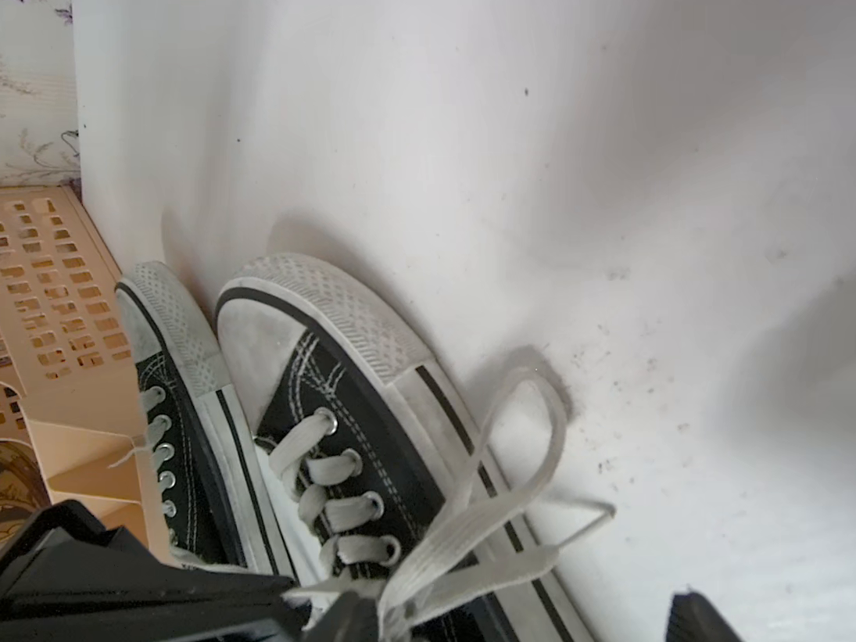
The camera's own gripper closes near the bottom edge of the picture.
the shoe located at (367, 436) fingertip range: 3.8 inches.
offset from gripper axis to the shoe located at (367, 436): Left by 1.9 inches; down by 0.9 inches.
